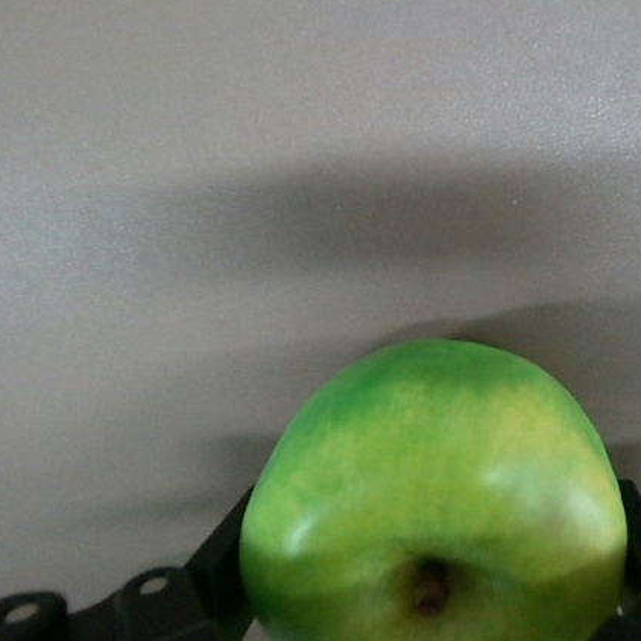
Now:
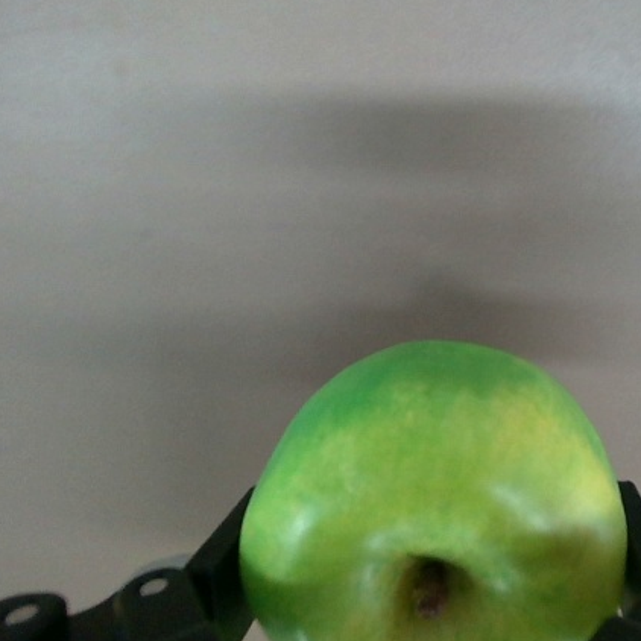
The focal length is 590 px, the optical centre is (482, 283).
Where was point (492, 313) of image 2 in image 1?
[205, 488]
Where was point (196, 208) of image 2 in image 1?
out of view
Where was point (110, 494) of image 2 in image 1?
out of view
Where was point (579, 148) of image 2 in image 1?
[258, 203]
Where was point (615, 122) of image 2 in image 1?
[302, 151]
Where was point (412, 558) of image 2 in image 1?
moved
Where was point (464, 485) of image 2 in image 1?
moved
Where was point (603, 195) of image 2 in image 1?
[317, 269]
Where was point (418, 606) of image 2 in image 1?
moved
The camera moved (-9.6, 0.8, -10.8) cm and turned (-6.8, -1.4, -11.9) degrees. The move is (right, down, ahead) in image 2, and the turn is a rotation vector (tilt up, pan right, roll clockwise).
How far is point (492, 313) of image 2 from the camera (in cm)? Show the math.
Match in image 1: (205, 488)
Lens distortion: small
Without the rotation = (205, 488) rotated by (6.8, 1.4, 11.9) degrees = (202, 354)
Parallax in x = 202 - 492 = -290 px
Pixels from centre = 202 - 482 = -280 px
Depth = (focal length * move right - pixels from centre * move ahead) / parallax = (590 * (-9.6) - (-280) * (-10.8)) / (-290) = (-5664 - 3024) / (-290) = -8688 / (-290) = 30.0 cm
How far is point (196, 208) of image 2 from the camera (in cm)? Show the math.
Match in image 1: out of view, so can't triangulate
Depth by eye ~ 30.1 cm
